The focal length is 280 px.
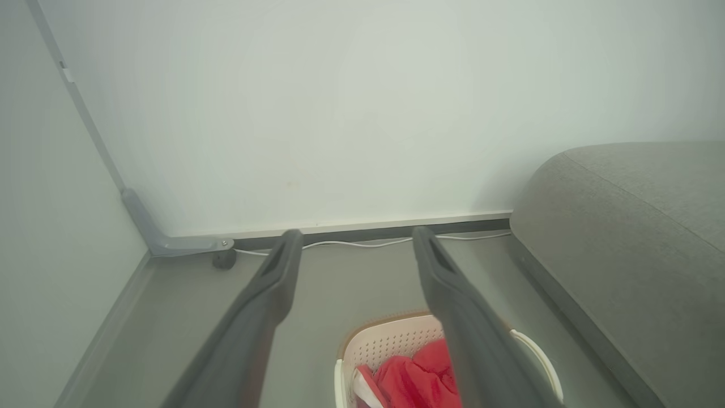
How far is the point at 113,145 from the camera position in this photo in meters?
0.583

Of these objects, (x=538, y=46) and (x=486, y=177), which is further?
(x=486, y=177)

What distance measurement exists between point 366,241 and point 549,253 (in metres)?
0.472

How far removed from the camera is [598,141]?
77.4 centimetres

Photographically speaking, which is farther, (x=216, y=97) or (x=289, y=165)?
(x=289, y=165)

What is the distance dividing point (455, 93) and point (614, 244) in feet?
1.425

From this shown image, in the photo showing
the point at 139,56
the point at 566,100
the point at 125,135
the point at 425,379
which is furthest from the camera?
the point at 566,100

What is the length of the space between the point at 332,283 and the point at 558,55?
76.1 cm

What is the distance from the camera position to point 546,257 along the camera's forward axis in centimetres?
61.2

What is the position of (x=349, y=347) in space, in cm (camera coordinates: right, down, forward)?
(-2.4, 20.3, 42.6)

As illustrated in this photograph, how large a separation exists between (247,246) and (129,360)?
362 millimetres

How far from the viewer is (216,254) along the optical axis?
0.734 meters

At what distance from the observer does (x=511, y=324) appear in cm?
62.8

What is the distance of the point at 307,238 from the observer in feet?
2.668

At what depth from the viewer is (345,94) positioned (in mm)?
601

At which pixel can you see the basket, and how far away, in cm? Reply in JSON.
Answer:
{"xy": [391, 347], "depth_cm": 49.7}

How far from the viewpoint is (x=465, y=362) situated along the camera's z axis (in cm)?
6.4

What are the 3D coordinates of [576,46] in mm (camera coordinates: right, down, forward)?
(481, -385, 602)
